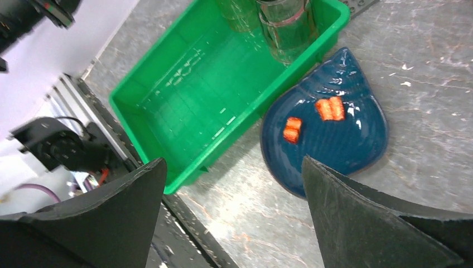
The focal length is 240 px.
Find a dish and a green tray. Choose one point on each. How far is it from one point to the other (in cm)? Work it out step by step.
Dish: at (345, 143), depth: about 32.4 cm
Green tray: at (206, 82), depth: about 45.4 cm
Difference across the image: about 23.2 cm
Depth difference = 45.4 - 32.4 = 13.0 cm
Straight-line distance = sqrt(difference across the image^2 + depth difference^2) = sqrt(23.2^2 + 13.0^2) = 26.6 cm
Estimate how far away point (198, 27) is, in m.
0.464
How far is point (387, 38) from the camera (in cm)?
34.9
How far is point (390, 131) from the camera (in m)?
0.319
